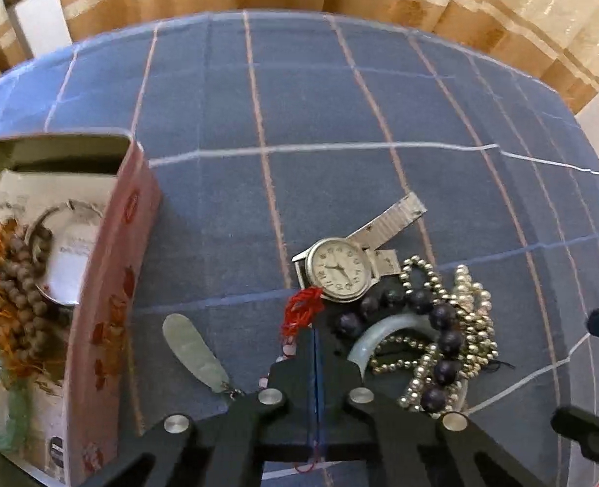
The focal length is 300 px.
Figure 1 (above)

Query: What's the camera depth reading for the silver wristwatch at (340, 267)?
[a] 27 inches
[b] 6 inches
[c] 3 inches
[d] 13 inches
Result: b
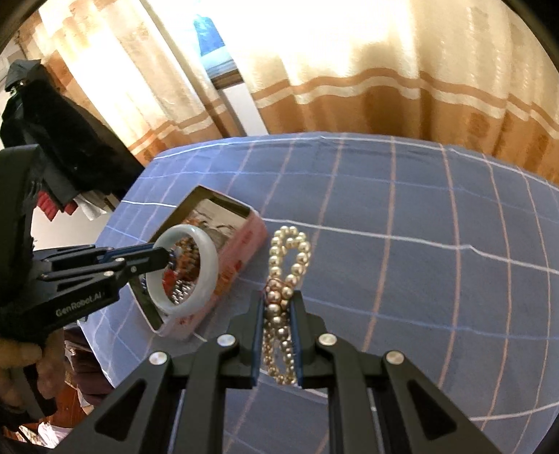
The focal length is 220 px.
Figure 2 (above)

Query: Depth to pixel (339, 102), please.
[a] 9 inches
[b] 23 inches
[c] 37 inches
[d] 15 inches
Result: b
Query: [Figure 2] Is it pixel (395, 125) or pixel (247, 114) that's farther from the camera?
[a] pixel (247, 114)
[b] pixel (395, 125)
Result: a
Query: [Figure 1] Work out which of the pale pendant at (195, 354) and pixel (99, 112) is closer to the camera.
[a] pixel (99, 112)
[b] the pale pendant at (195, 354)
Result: b
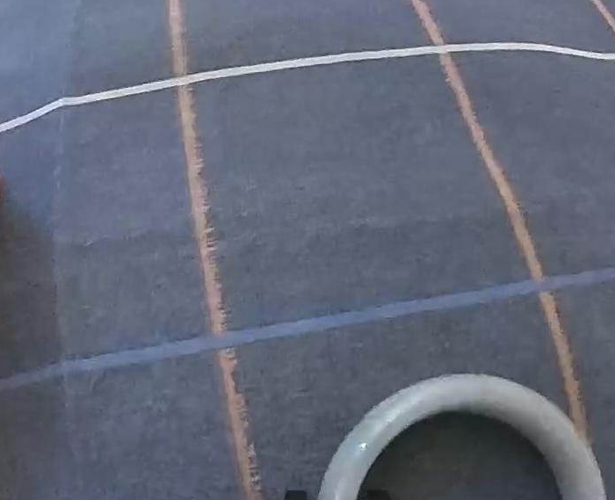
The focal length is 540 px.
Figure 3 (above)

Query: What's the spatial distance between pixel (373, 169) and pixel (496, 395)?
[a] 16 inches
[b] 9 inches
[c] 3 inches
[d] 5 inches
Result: c
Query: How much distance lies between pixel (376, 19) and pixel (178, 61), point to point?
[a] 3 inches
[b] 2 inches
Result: a
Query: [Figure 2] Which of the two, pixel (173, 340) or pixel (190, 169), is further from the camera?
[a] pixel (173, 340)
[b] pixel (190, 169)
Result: b
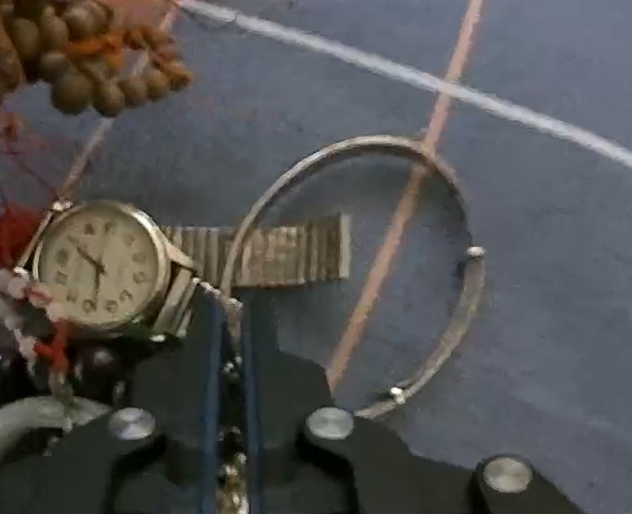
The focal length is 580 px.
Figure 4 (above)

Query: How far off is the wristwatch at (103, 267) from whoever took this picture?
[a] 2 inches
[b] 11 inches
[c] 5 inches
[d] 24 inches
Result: c
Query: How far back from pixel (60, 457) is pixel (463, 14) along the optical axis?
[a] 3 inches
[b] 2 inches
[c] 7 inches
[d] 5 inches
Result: a
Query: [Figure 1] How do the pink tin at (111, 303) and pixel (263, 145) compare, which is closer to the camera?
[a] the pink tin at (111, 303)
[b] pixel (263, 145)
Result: a
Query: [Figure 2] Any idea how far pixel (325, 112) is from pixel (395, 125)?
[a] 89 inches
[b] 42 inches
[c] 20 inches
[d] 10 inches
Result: d
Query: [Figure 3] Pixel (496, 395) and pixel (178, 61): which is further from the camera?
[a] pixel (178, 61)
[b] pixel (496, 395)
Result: a
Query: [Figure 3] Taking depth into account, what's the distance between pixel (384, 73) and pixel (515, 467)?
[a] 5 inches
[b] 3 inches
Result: a
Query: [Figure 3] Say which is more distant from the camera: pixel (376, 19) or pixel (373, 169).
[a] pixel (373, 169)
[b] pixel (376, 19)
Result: b
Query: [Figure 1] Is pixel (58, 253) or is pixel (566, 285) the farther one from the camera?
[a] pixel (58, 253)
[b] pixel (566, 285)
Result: b
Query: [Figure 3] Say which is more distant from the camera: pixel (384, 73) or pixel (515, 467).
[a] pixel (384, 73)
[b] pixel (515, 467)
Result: a
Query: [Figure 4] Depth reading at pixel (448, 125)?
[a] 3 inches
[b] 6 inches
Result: b
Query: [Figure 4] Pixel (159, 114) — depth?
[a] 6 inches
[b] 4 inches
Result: a
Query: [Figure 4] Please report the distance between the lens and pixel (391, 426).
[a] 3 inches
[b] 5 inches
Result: b
